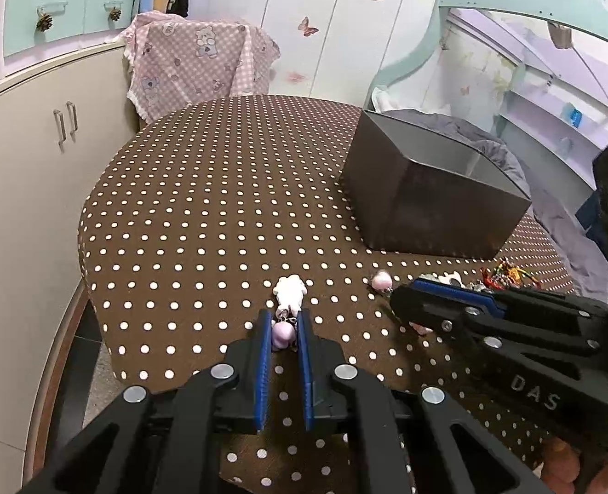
Estimate how far the small charm at (284, 334) lies from the dotted tablecloth at (199, 220) in the physical scene.

approximately 9.4 centimetres

Please tell me the depth of the dotted tablecloth at (199, 220) as seen from the camera.

approximately 16.9 centimetres

Which of the small charm at (284, 334) or the spot at pixel (194, 272) is the shorter distance from the camera?

the small charm at (284, 334)

